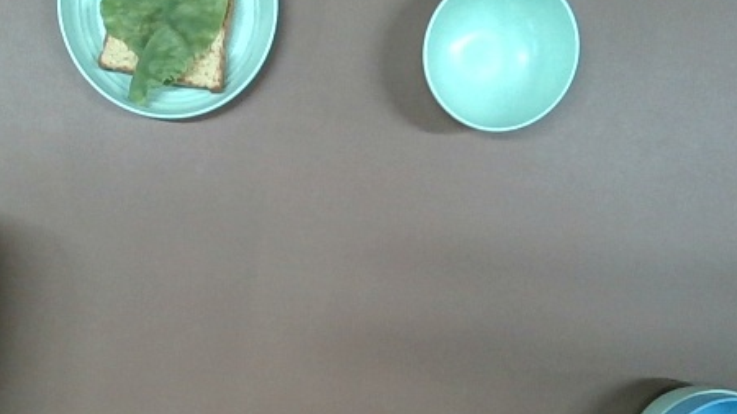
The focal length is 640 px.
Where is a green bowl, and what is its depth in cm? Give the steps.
Position in the image: (500, 46)
Opposite edges: (432, 16), (569, 84)
Size in the image = √((569 − 432)² + (84 − 16)²) = 153 px
Actual size ≈ 13.4 cm
Depth = focal length × actual size / size in the image = 640 × 13.4 / 153 = 56.1 cm
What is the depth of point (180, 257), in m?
0.639
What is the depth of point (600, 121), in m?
0.611
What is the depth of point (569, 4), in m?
0.595
